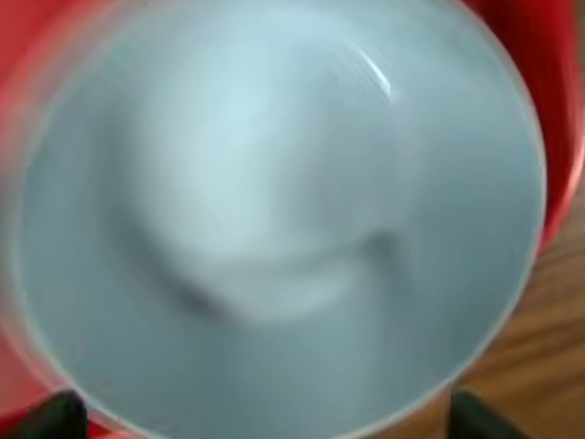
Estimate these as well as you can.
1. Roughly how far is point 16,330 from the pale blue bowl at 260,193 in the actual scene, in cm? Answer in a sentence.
The segment joining point 16,330 and the pale blue bowl at 260,193 has a length of 8.5 cm.
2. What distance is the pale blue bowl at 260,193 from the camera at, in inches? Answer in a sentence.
Measured from the camera, the pale blue bowl at 260,193 is 6.9 in away.
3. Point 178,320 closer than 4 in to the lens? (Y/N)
N.
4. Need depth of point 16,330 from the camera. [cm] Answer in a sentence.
Point 16,330 is at a depth of 18.4 cm.
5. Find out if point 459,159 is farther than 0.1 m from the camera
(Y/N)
Y.
